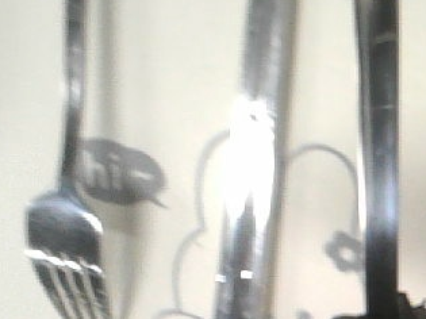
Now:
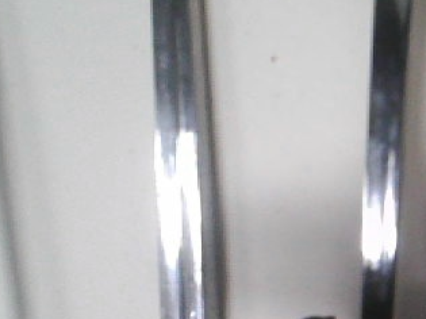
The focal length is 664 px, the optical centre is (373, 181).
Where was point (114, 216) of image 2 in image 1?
out of view
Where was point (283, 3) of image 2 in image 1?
out of view
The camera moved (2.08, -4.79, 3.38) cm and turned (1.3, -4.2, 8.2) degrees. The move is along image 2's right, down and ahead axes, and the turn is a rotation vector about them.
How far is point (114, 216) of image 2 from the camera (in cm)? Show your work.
Match in image 1: out of view, so can't triangulate
Depth by eye ≈ 14.8 cm
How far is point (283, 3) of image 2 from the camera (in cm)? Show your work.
Match in image 1: out of view, so can't triangulate
Depth by eye ≈ 12.7 cm
